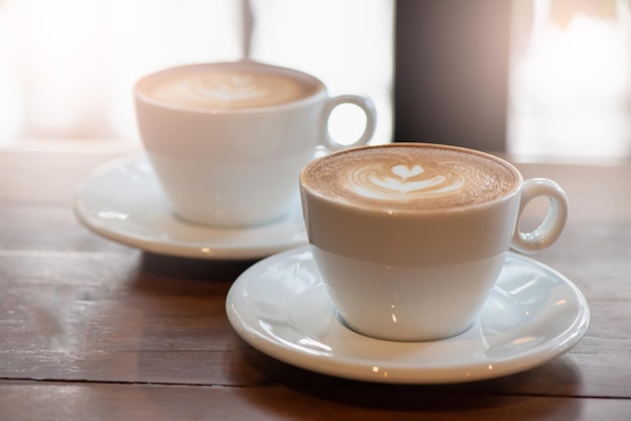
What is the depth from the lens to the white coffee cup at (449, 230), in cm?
62.3
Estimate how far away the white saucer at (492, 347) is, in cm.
63.0
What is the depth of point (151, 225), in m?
0.77
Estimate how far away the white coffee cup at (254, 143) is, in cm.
76.9
